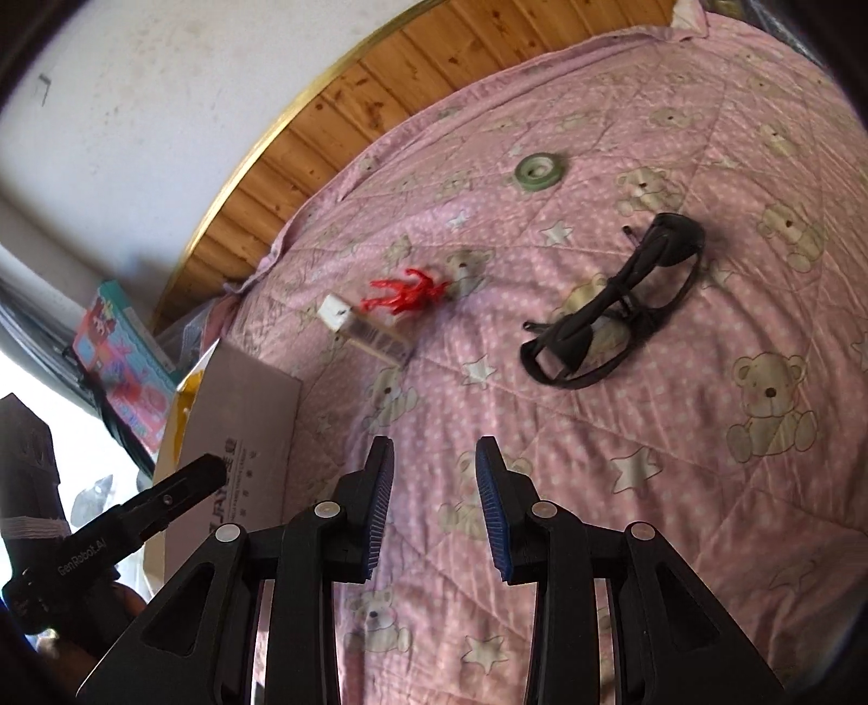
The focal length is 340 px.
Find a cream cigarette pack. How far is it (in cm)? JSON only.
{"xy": [364, 331], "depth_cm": 25.5}
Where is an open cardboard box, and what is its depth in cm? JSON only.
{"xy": [239, 418], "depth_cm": 30.6}
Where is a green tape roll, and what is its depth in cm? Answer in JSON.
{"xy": [537, 170], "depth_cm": 28.2}
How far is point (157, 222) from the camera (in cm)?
59.7
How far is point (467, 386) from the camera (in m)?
0.235
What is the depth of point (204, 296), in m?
0.838
